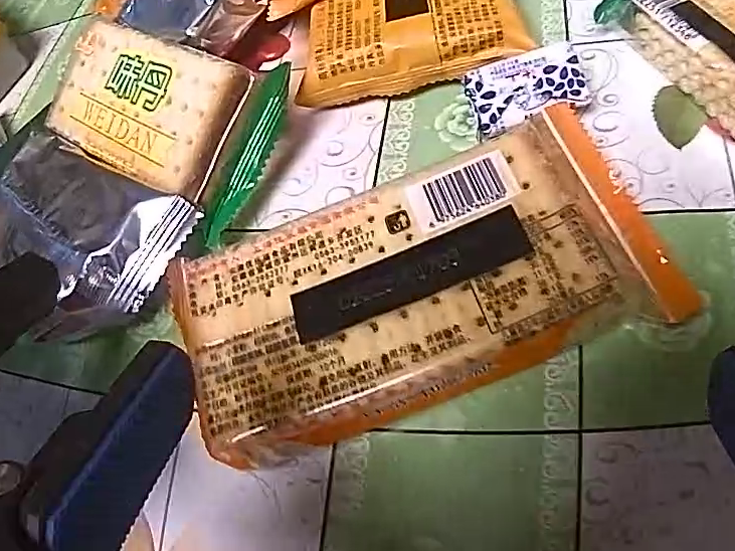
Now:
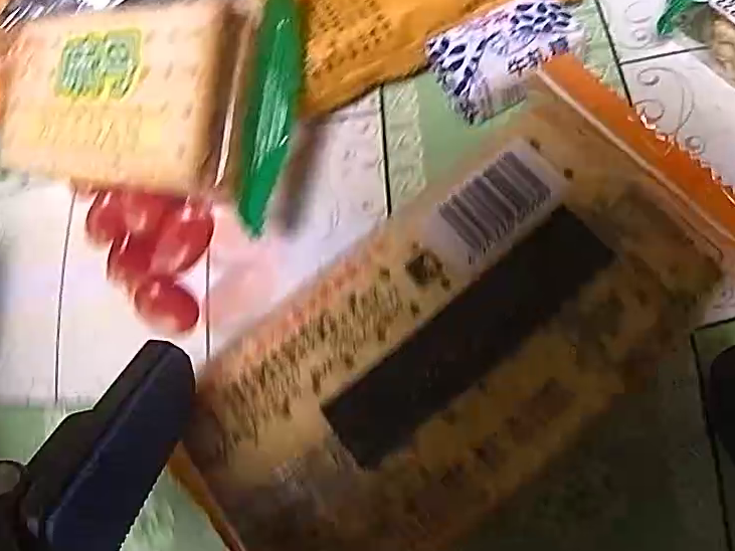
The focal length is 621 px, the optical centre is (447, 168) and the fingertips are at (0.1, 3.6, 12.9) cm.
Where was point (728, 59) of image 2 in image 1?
[646, 43]
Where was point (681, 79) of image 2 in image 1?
[611, 58]
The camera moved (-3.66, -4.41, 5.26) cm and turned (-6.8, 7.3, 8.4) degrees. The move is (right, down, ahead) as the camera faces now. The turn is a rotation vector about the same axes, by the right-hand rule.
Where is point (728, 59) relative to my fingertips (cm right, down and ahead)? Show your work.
Same point in image 1: (646, 43)
Lens distortion: large, but it has little effect on this depth
Without the rotation = (646, 43) rotated by (6.8, -7.3, -8.4) degrees = (541, -53)
Parallax in x = 541 - 728 = -187 px
Pixels from centre = 541 - 447 = 94 px
Depth = (focal length · move right - pixels from centre · move ahead) / parallax = (621 · (-3.66) - 94 · 5.26) / (-187) = (-2272.86 - 494.44) / (-187) = -2767.3 / (-187) = 14.8 cm
Right of the camera ≈ 7.3 cm
Down from the camera ≈ -2.8 cm
Offset = (right, down, depth) - fingertips = (7.3, -2.8, 14.8) - (0.1, 3.6, 12.9) = (7.2, -6.4, 1.9) cm
Would the fingertips close on that exact spot? no
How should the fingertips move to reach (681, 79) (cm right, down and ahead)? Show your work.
Same point in image 1: (611, 58)
Lens distortion: small
Without the rotation = (611, 58) rotated by (6.8, -7.3, -8.4) degrees = (509, -34)
Parallax in x = 509 - 681 = -172 px
Pixels from centre = 509 - 447 = 62 px
Depth = (focal length · move right - pixels from centre · move ahead) / parallax = (621 · (-3.66) - 62 · 5.26) / (-172) = (-2272.86 - 326.12) / (-172) = -2598.98 / (-172) = 15.1 cm
Right of the camera ≈ 6.0 cm
Down from the camera ≈ -2.3 cm
Offset = (right, down, depth) - fingertips = (6.0, -2.3, 15.1) - (0.1, 3.6, 12.9) = (5.9, -5.9, 2.2) cm
Would the fingertips close on that exact spot? no
